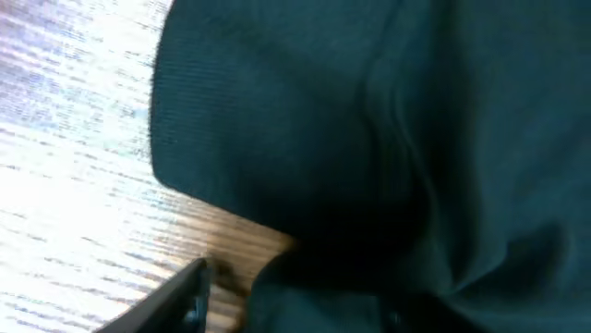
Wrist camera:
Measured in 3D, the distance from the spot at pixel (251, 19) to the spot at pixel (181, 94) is 29 millimetres.
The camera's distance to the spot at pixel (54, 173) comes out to 88 millimetres.
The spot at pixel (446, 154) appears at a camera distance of 99 millimetres.
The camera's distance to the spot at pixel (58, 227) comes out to 92 millimetres.
